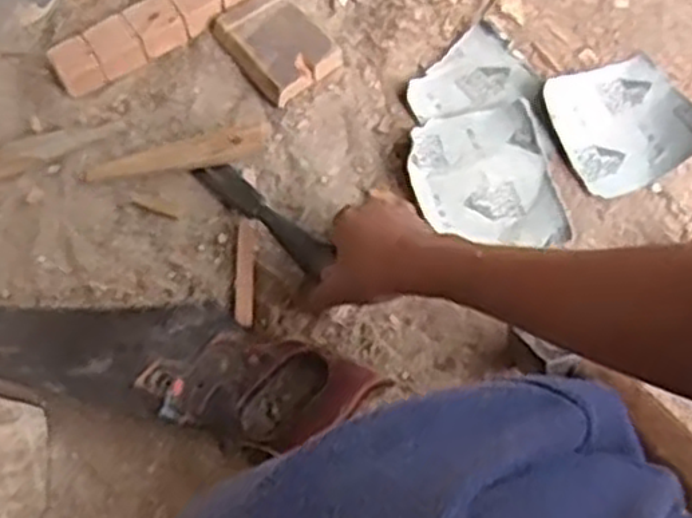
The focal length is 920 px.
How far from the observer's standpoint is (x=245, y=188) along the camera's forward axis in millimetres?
726

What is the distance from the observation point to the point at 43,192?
2.396 feet

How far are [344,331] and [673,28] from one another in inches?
15.95

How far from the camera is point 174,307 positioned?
663 mm

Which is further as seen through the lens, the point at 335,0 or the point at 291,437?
the point at 335,0

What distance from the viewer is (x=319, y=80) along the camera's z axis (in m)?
0.777

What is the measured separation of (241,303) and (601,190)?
301 millimetres

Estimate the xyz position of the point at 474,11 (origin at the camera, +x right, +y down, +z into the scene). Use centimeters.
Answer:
(11.3, -21.9, 81.4)

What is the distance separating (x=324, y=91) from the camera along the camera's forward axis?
30.59 inches

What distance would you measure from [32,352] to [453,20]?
1.482 ft

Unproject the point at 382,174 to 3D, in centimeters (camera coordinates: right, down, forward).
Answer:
(2.9, -6.8, 74.3)

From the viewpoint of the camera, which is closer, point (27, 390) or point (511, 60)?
point (27, 390)

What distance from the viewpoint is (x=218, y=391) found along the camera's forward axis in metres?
0.641

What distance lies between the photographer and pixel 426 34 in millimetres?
800

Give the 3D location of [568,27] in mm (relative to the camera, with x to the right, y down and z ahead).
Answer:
(196, -205, 818)

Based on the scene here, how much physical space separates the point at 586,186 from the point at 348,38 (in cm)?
23.9

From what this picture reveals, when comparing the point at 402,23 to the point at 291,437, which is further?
the point at 402,23

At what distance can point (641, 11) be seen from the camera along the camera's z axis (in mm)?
823

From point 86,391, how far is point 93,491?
71mm

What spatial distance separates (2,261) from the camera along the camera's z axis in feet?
2.278

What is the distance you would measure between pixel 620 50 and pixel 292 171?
0.307 m
